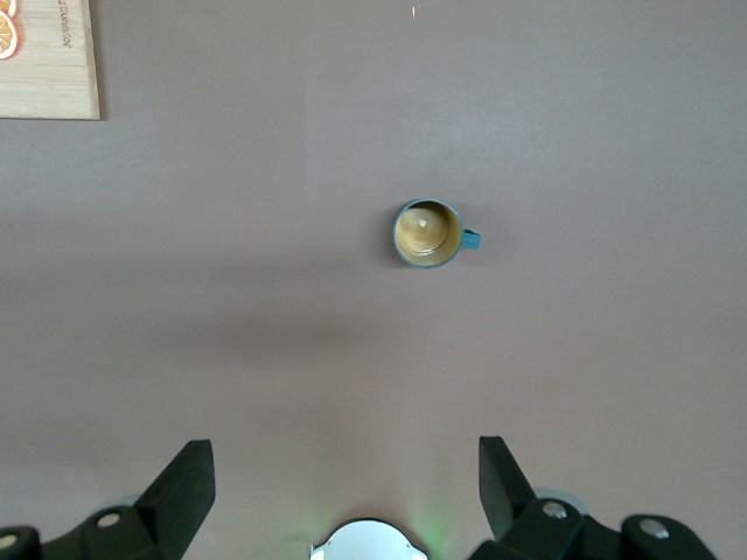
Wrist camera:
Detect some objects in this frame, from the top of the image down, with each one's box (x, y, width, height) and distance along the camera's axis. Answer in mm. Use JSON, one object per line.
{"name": "wooden cutting board", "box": [0, 0, 99, 120], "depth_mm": 589}
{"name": "blue mug", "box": [393, 198, 88, 70], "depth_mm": 613}

